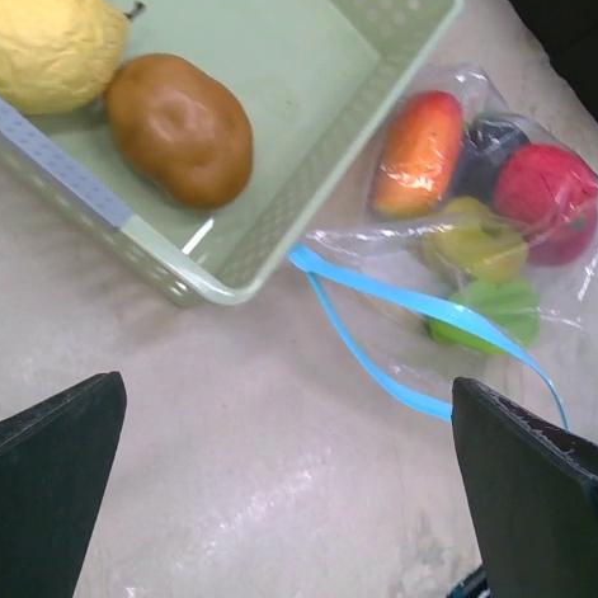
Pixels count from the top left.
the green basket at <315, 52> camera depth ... 40.8 centimetres
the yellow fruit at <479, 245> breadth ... 4.6 centimetres
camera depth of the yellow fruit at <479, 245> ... 39.5 centimetres
